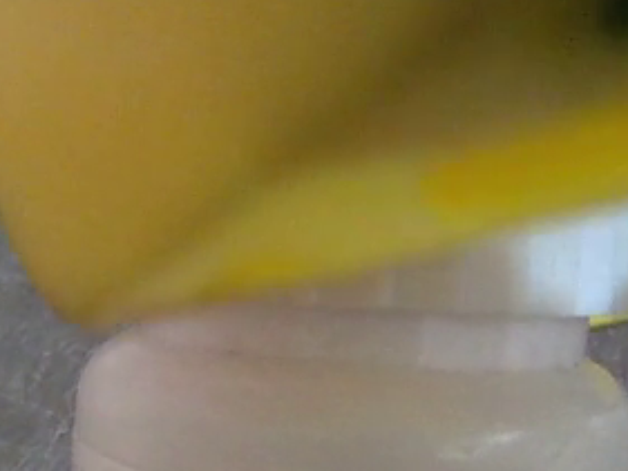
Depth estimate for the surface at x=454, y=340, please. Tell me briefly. The camera sees the surface at x=454, y=340 at a depth of 57 mm.
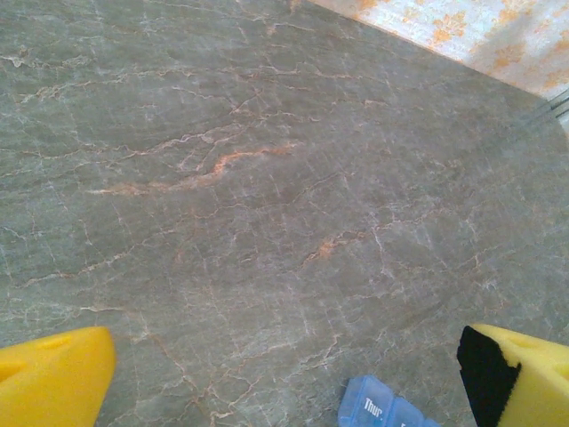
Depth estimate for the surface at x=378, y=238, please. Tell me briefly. The camera sees the surface at x=378, y=238 at a depth of 334 mm.
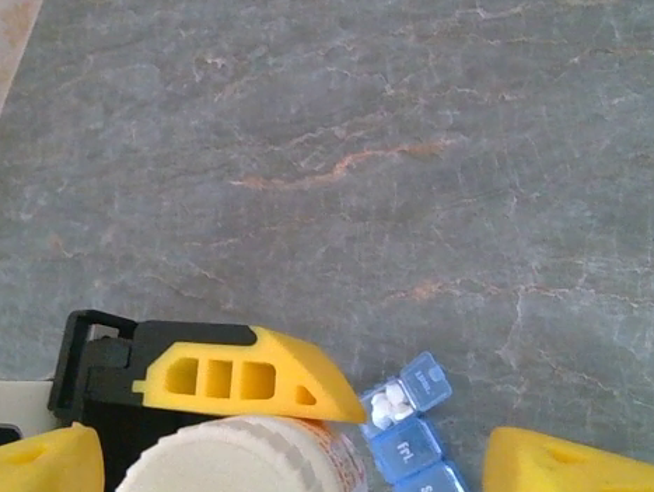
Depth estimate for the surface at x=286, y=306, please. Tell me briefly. The camera sees the surface at x=286, y=306 at a depth of 416 mm.
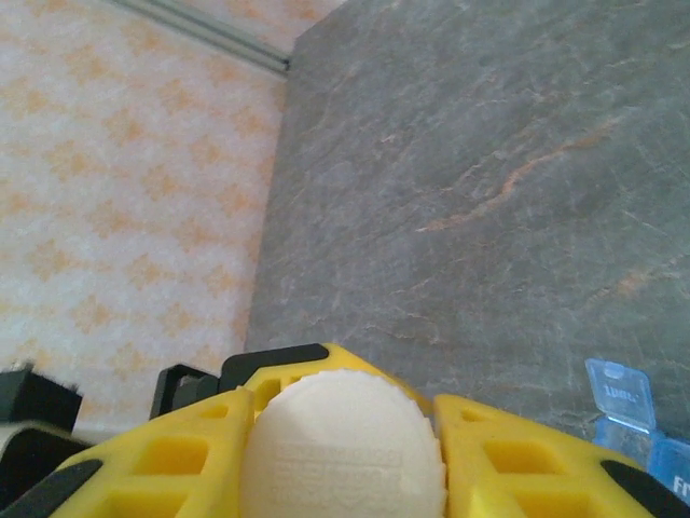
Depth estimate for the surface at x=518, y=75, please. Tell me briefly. The camera sees the surface at x=518, y=75 at a depth of 332 mm.
